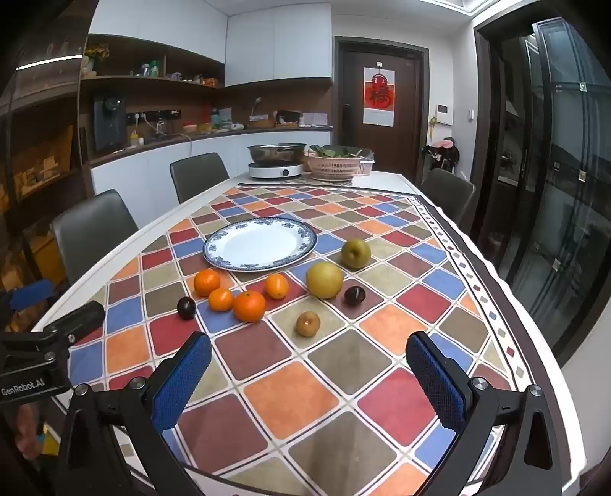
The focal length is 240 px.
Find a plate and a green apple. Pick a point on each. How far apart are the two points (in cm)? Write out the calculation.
Plate: at (266, 243), depth ≈ 45.2 cm
Green apple: at (355, 250), depth ≈ 36.4 cm
Offset across the image ≈ 15.6 cm
Depth offset = 45.2 - 36.4 = 8.8 cm
Distance = √(offset across the image² + depth offset²) = √(15.6² + 8.8²) = 17.9 cm
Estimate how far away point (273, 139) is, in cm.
194.4
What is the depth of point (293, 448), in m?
0.151
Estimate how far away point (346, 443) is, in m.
0.154
